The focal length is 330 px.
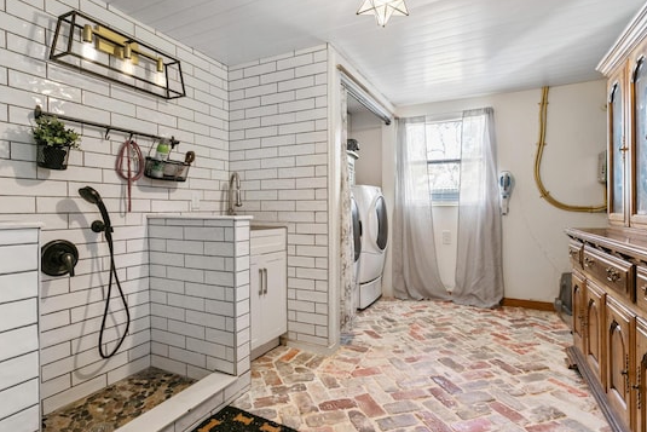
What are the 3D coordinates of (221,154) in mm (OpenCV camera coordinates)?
(-902, -542, 2904)

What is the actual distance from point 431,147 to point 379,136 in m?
0.69

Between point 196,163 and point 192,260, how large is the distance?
939 millimetres

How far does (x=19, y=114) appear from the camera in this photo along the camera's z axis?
5.41 ft

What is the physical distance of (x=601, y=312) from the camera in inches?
70.7

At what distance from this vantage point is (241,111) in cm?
291

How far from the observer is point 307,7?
2118 mm

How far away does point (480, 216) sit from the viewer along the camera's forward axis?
151 inches

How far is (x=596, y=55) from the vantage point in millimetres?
2884

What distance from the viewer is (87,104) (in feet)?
6.31

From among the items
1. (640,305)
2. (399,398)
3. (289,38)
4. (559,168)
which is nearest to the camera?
(640,305)

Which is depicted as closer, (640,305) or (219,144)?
(640,305)

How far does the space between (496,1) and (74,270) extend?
2.97 meters

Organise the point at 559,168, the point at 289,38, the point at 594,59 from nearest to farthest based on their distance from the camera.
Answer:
the point at 289,38 → the point at 594,59 → the point at 559,168

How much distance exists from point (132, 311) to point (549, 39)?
3644 mm

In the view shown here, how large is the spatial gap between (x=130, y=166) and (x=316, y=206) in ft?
4.35

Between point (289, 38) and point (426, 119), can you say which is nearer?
point (289, 38)

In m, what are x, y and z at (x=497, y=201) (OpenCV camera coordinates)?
(1.99, -0.16, 3.81)

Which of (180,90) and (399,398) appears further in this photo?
(180,90)

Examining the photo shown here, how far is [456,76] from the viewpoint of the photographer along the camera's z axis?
3332mm

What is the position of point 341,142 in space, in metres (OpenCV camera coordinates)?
(0.15, -0.62, 2.82)

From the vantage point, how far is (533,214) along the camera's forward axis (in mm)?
3748

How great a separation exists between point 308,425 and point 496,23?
2.84 meters
